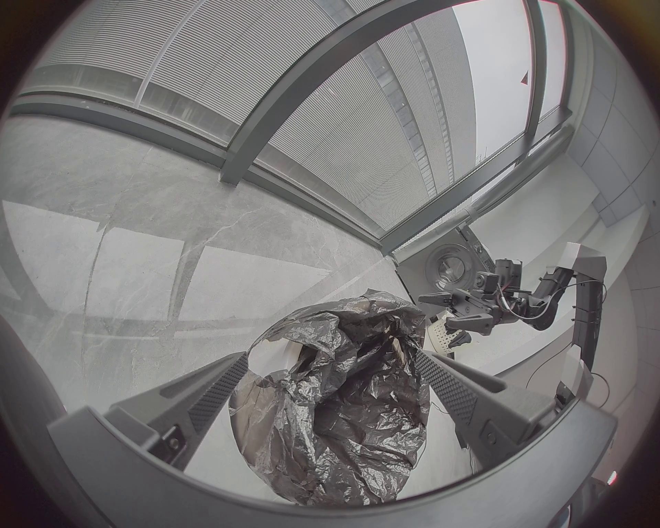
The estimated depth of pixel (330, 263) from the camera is 789 millimeters.
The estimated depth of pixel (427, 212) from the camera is 1432 millimeters.
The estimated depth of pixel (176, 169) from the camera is 394 millimeters.
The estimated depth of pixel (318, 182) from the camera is 862 millimeters.
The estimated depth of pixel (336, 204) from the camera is 1049 millimeters.
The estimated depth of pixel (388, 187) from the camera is 1077 millimeters.
